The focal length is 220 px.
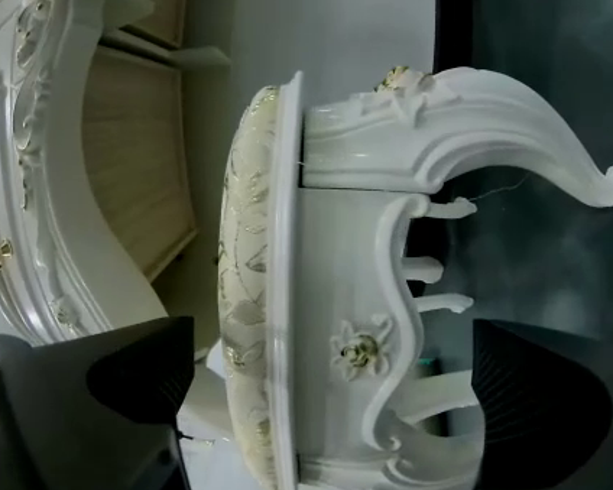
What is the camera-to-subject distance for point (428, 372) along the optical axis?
0.49 m

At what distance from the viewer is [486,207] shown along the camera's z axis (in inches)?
12.53

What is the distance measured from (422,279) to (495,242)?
0.830ft

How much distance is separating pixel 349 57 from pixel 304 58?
0.289ft

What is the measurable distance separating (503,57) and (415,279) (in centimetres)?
54.6

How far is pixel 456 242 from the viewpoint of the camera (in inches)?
16.48

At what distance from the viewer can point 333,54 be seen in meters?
0.32

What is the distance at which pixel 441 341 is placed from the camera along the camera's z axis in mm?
468

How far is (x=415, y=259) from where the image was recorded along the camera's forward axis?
540 millimetres

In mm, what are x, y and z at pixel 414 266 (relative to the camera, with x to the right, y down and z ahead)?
(278, 62, 532)

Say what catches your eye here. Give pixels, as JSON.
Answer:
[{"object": "stool", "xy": [353, 201]}]

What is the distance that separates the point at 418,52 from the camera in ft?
1.04

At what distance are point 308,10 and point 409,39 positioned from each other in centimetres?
22.0

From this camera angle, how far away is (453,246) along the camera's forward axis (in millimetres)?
430

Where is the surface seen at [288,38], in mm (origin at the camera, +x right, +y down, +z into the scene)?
(-42, -383, 303)
